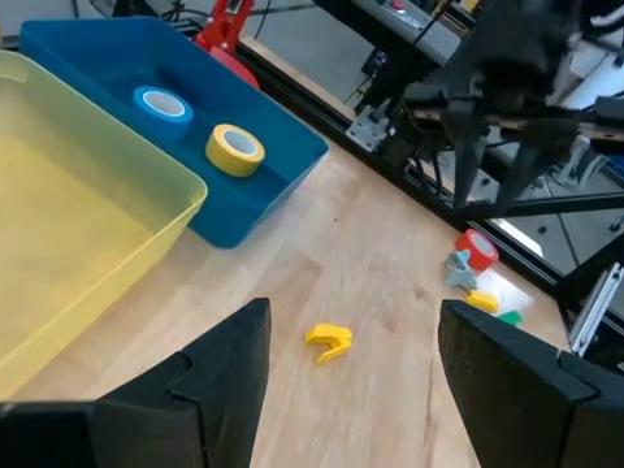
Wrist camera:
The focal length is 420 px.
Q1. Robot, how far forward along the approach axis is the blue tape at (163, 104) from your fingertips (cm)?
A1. 36.0 cm

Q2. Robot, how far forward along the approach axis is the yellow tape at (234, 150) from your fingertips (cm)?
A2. 35.1 cm

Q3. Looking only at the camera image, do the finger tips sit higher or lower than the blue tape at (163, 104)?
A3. lower

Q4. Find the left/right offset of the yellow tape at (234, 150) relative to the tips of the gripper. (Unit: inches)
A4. 3.7 in left

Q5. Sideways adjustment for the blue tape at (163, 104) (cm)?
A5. 16.7 cm left

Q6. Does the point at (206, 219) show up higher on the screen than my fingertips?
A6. yes

